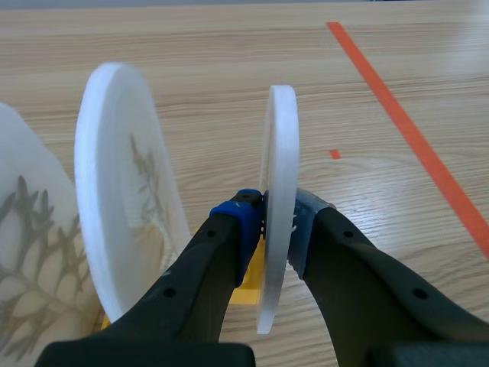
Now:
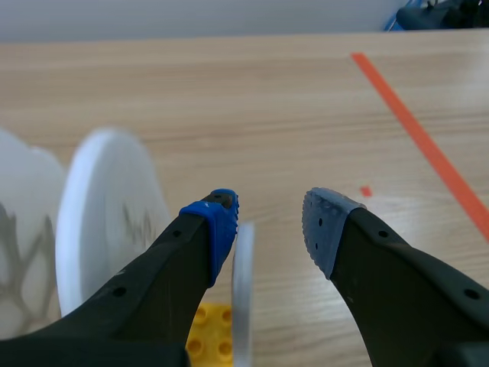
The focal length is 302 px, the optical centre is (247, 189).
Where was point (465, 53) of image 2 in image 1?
[437, 23]
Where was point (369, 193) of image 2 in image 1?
[338, 156]
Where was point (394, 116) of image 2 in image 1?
[366, 84]
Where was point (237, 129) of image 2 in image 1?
[212, 96]
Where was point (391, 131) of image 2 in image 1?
[362, 97]
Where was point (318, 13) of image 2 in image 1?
out of view
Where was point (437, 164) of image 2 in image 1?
[404, 129]
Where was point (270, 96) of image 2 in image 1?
[245, 64]
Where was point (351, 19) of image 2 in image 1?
out of view
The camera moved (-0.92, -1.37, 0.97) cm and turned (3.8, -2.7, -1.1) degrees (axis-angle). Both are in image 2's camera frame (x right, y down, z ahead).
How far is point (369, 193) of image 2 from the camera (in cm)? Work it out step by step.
In image 1: (338, 156)
Lens distortion: small
Corrected for the turn = (338, 156) rotated by (-3.8, 2.7, 1.1) degrees = (354, 178)
Disparity in x = 354 − 369 = -15 px
Pixels from centre = 354 − 247 = 107 px
Depth = (focal length × move right − pixels from centre × move ahead) / disparity = (302 × (-0.92) − 107 × 0.97) / (-15) = (-277.84 − 103.79) / (-15) = -381.63 / (-15) = 25.4 cm
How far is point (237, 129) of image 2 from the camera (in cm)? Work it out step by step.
In image 1: (212, 96)
Lens distortion: small
Corrected for the turn = (212, 96) rotated by (-3.8, 2.7, 1.1) degrees = (228, 117)
Disparity in y = 117 − 129 = -12 px
Pixels from centre = 117 − 189 = -72 px
Depth = (focal length × move down − pixels from centre × move ahead) / disparity = (302 × (-1.37) − (-72) × 0.97) / (-12) = (-413.74 − (-69.84)) / (-12) = -343.9 / (-12) = 28.7 cm
